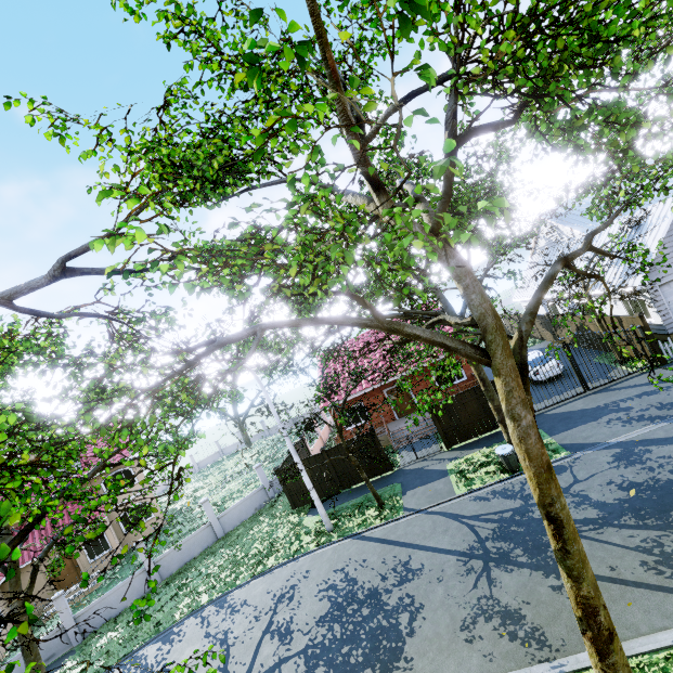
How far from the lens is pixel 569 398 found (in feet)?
55.4

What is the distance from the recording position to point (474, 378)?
22.8m

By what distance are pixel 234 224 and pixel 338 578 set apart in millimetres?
13270

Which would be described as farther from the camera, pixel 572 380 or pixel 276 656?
pixel 572 380

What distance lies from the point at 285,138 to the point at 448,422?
16.6 meters

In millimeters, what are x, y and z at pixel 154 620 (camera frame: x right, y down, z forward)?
(-8110, 12655, 15459)

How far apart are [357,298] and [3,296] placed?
5915 millimetres

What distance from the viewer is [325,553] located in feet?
47.3

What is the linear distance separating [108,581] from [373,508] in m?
18.9

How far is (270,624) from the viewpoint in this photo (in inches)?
465

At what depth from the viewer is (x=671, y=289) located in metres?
17.6

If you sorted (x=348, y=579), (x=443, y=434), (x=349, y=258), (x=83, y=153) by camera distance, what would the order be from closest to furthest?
(x=349, y=258) < (x=83, y=153) < (x=348, y=579) < (x=443, y=434)

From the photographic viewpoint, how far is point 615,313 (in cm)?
2110

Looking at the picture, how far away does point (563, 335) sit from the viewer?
24835 mm

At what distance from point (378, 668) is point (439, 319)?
8.75m

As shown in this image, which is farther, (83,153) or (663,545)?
(663,545)

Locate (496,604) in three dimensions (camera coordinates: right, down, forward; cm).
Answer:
(405, 676, 877)

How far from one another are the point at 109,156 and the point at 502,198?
552 cm

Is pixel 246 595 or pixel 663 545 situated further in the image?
pixel 246 595

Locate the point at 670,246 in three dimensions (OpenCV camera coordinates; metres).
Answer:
(16.67, -4.49, 17.33)

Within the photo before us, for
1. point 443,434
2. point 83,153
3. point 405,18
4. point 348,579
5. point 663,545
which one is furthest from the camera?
point 443,434

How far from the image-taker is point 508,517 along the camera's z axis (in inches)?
452

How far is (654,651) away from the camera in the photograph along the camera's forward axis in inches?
255
